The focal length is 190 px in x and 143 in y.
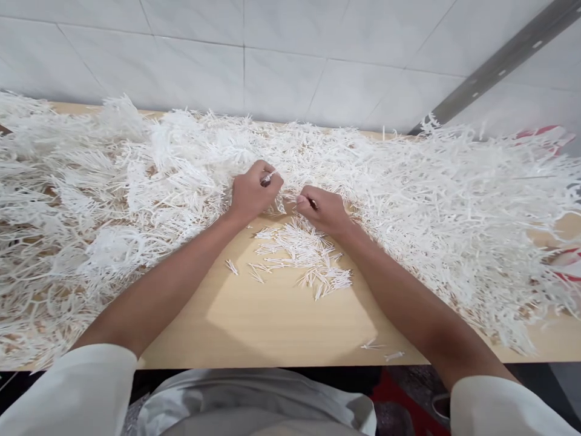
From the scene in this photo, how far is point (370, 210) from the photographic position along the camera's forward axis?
0.37 m

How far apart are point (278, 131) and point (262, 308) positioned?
47.0cm

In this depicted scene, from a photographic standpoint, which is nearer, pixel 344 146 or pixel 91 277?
pixel 91 277

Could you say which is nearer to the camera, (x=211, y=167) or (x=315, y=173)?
(x=211, y=167)

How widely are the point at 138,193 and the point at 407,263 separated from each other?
0.45 m

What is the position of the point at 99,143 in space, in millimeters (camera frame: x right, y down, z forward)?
(-289, -149, 259)

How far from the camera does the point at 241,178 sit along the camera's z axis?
27.8 cm

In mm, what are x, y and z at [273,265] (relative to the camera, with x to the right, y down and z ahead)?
(-29, 100, 306)

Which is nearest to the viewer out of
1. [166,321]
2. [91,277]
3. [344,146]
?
[166,321]

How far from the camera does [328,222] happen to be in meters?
0.30

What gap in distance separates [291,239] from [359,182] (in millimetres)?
203

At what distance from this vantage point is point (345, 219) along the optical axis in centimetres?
29.7

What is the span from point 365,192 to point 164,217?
356 millimetres

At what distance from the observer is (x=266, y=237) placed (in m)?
0.32

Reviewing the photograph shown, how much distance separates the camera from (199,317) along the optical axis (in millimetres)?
258

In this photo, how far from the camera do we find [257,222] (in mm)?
332

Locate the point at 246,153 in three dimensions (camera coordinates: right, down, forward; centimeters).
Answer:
(-7.1, -13.5, 29.9)

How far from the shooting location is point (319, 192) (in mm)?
282

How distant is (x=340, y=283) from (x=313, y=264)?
0.06m

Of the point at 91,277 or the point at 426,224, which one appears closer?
the point at 91,277

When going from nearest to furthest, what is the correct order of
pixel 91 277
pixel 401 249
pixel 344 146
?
1. pixel 91 277
2. pixel 401 249
3. pixel 344 146

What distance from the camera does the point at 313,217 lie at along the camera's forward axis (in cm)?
29.2

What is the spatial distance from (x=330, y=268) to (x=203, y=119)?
455mm
